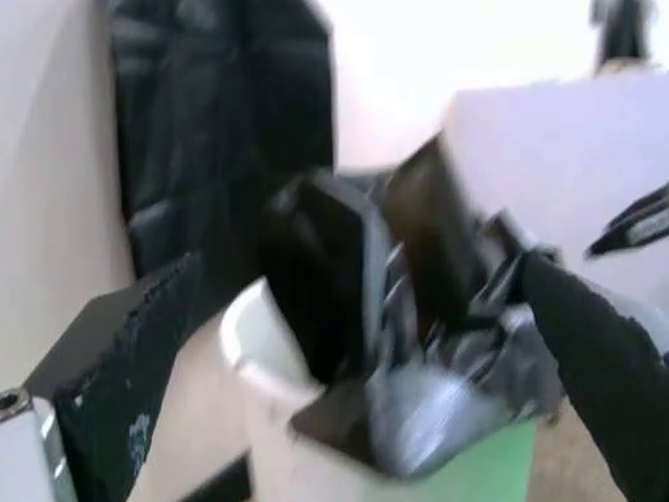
Please tell me the depth of the spot at <460, 146> as seen from the camera. No need to be exact. Spell it out.
Thirty-seven inches.
Is the spot at <174, 433> nearer to the camera than the spot at <542, 15>, or the other way round?
The spot at <174, 433>.
Does the spot at <237, 475> sit beyond the 47 inches mark from the camera? Answer yes or no.
No.
Tell me the distance between the camera and the spot at <246, 167>. No need to be exact. Spell it out.
Nineteen inches.
If I'm looking through this camera, how far away is the spot at <32, 270>? No need to be exact. Spell it out.
Fifteen inches.
